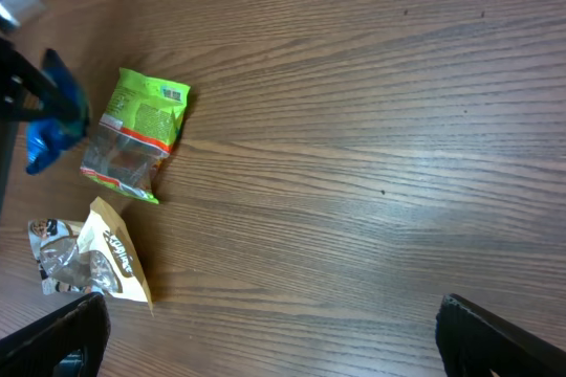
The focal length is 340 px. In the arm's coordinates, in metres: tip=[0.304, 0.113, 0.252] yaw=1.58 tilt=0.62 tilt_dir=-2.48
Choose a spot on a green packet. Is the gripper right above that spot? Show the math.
Green packet: pixel (132, 139)
Where the gripper would land: (377, 236)
Offset right in the image: about -0.301 m
Offset up in the image: about 0.114 m
Image right, in the arm's axes = (cos(yaw), sin(yaw)) = (cos(1.58), sin(1.58)) = (-0.009, 1.000)
Image up, in the arm's axes = (-sin(yaw), cos(yaw)) = (-1.000, -0.009)
Move = offset right * image right + offset up * image up = -0.301 * (-0.009, 1.000) + 0.114 * (-1.000, -0.009) = (-0.111, -0.302) m
Target = tip + move = (0.304, 0.113) + (-0.111, -0.302) = (0.193, -0.189) m
Distance to move = sqrt((-0.111)^2 + (-0.302)^2) = 0.322 m
Lined up (within 0.02 m)? 0.322 >= 0.02, so no
